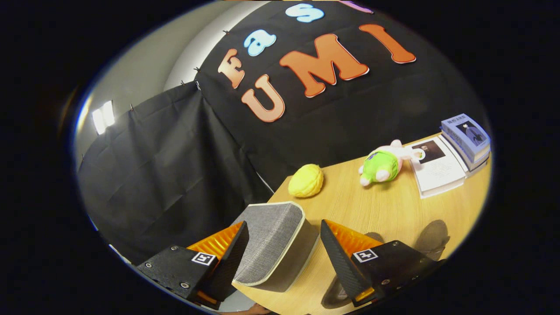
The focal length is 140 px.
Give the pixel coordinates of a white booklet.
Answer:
[437,168]

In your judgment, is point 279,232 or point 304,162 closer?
point 279,232

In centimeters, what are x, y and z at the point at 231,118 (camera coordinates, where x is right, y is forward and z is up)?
(-42.4, 105.4, 41.1)

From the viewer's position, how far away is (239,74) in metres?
0.765

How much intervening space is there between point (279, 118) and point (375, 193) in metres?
0.699

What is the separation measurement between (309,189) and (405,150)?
396 millimetres

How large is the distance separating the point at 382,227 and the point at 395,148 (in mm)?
261

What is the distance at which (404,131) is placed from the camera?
488mm

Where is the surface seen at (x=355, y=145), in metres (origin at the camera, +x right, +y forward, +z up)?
(0.373, 0.683, 0.106)

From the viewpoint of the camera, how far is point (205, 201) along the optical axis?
853 millimetres

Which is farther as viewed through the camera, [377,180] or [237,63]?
[237,63]

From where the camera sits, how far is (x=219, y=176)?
3.213 ft

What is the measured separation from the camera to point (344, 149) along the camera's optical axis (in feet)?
2.392

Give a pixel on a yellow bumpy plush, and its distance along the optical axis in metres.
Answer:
(306, 180), 0.573 metres

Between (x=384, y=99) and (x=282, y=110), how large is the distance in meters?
0.564

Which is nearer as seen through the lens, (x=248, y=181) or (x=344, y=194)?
(x=344, y=194)

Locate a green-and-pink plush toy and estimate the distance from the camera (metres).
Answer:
(384, 165), 0.334 metres

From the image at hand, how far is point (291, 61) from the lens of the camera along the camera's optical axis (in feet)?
1.862

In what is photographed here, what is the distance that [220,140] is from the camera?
40.33 inches

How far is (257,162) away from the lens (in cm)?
114.0
